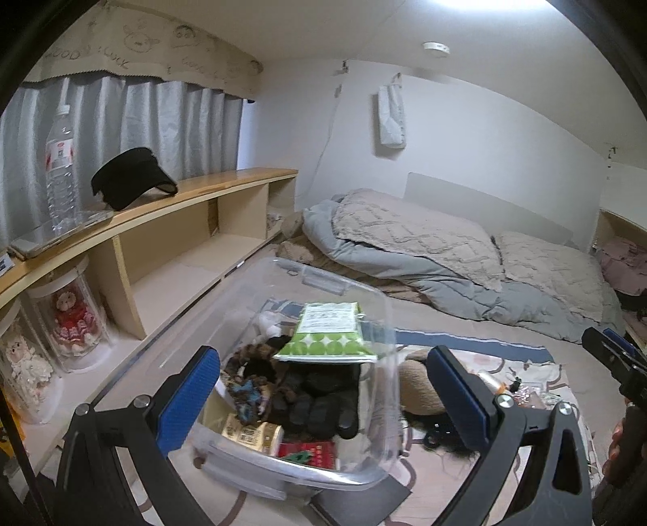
Q: Where along the depth axis is the spot at (135,222), counting from the camera?
A: Maybe 0.380 m.
Q: Estimate depth: the spot at (177,104).
A: Around 0.624 m.
Q: what depth is the spot at (151,409) at
A: Roughly 0.061 m from the viewpoint.
Q: How far into the scene is the spot at (494,351), counting from the camera?
A: Depth: 0.583 m.
Q: Could you work out the distance between the spot at (162,219) and the spot at (177,104)?
A: About 0.435 m.
Q: the depth at the spot at (320,198)?
A: Somewhere near 1.260 m.
Q: Range to the spot at (162,219)?
A: The depth is 0.724 m.
